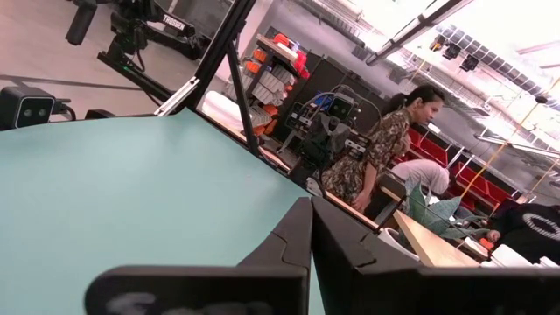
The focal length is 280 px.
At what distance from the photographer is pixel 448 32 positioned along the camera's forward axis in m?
3.508

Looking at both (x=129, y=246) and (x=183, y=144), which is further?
(x=183, y=144)

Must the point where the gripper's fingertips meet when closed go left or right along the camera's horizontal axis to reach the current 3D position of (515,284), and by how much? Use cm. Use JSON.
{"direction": "right", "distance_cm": 1.8}

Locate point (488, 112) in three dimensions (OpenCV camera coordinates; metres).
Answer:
(2.858, -0.636, 3.875)

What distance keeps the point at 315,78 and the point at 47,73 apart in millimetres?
2948

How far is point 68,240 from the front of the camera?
0.262 metres

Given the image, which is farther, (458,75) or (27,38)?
(458,75)

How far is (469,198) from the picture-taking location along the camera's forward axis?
3.907 metres

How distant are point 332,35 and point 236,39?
13.799 ft

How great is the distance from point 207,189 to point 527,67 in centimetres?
413.6

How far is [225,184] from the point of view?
535mm

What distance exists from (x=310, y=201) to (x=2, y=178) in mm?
334

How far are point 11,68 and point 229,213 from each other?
2605 mm

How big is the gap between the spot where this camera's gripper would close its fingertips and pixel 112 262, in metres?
0.247

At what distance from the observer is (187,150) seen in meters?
0.563

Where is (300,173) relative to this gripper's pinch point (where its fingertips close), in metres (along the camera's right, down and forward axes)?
(0.041, 0.022, 0.651)

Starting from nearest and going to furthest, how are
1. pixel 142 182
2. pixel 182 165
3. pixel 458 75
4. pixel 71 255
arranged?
pixel 71 255
pixel 142 182
pixel 182 165
pixel 458 75

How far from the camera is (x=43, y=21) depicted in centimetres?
320.4

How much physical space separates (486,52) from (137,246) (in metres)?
4.249

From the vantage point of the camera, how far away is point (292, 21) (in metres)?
4.489

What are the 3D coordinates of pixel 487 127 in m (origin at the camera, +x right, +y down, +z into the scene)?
(2.928, -0.443, 3.987)

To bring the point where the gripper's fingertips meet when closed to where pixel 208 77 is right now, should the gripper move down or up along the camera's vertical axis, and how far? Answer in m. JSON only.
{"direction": "up", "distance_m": 0.229}

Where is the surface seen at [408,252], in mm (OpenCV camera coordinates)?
(273, 202, 607)

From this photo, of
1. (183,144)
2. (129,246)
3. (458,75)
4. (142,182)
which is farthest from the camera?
(458,75)

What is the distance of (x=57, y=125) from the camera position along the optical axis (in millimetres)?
391

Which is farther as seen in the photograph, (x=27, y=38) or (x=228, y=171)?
(x=27, y=38)

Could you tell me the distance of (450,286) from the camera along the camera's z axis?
35mm
